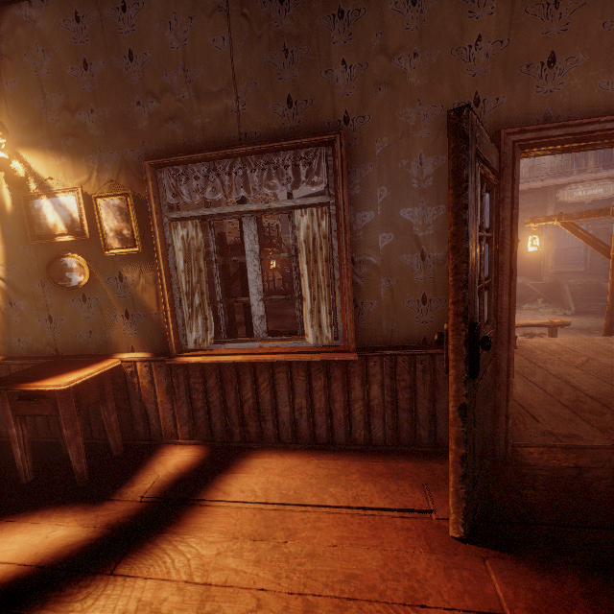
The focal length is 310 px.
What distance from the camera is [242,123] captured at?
7.58ft

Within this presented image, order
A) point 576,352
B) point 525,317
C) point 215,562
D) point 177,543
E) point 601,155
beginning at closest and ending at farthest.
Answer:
point 215,562 → point 177,543 → point 576,352 → point 525,317 → point 601,155

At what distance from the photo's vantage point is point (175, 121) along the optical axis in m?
2.38

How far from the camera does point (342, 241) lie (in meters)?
2.26

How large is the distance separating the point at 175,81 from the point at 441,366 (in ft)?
9.74

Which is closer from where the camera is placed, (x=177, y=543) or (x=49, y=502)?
(x=177, y=543)

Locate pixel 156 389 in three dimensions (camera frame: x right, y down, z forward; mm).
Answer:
(-1348, 736, 2756)

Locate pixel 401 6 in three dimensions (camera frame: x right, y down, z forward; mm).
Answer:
(626, -1994, 2035)

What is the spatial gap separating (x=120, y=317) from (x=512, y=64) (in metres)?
3.51

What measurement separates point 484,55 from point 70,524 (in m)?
4.09

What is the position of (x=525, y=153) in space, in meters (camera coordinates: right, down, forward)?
(1.51, -1.06, 2.12)

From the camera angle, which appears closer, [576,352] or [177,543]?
[177,543]

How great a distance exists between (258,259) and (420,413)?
1779 millimetres

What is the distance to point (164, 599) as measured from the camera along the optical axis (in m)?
1.51

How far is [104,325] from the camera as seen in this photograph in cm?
278

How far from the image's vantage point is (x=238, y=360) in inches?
97.7

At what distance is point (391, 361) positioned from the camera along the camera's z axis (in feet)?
7.84

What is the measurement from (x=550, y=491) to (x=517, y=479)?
176 millimetres

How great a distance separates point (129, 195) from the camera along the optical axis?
2.49 metres

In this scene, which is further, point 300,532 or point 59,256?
point 59,256

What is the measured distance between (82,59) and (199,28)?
0.99m

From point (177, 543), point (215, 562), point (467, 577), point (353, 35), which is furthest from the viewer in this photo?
point (353, 35)

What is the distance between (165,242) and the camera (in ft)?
8.20
